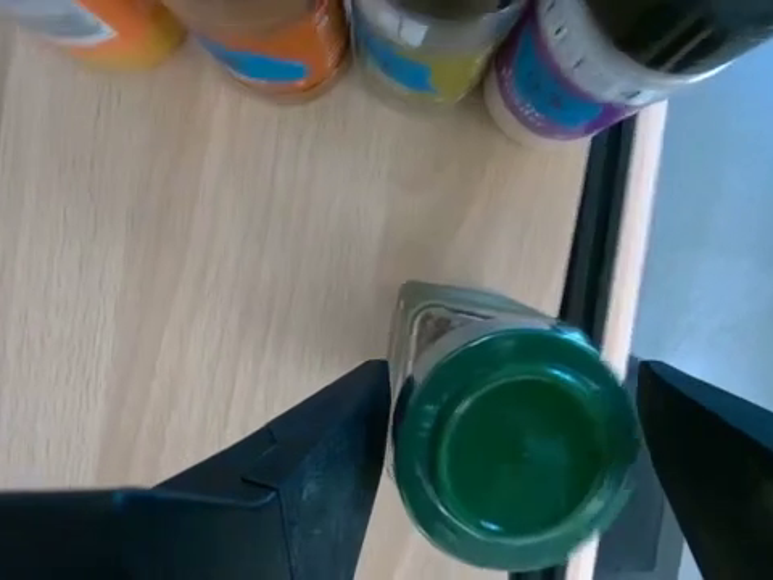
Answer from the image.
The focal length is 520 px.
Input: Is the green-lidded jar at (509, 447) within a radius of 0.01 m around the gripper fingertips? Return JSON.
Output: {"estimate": false}
